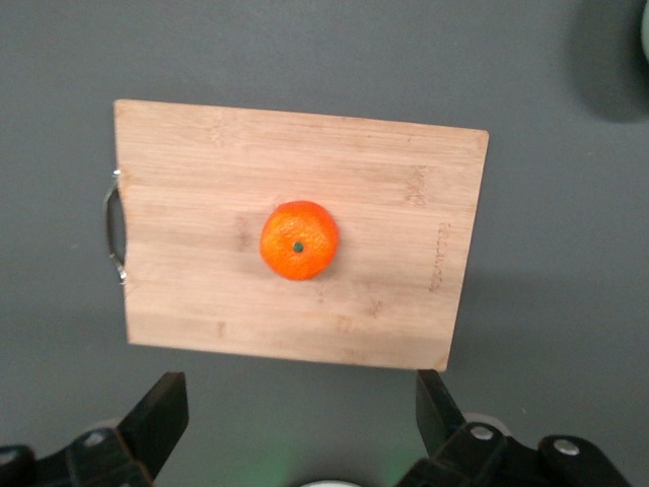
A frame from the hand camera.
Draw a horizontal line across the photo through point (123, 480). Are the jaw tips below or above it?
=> Above
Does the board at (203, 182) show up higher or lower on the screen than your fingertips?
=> Higher
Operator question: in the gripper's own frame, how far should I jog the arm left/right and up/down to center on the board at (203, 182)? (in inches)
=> Left by 4.1 inches / up by 4.1 inches
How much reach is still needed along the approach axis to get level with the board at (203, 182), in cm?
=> 20.3 centimeters
